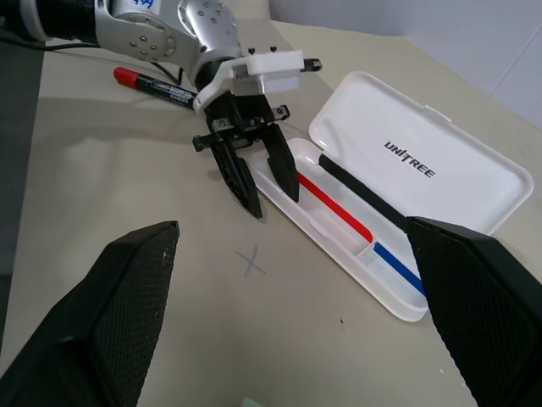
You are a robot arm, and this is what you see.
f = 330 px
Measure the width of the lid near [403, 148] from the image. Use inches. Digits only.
3.4
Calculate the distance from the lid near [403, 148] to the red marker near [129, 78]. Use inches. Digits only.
11.9
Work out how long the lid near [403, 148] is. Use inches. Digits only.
7.3
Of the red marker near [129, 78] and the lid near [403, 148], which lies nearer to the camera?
lid
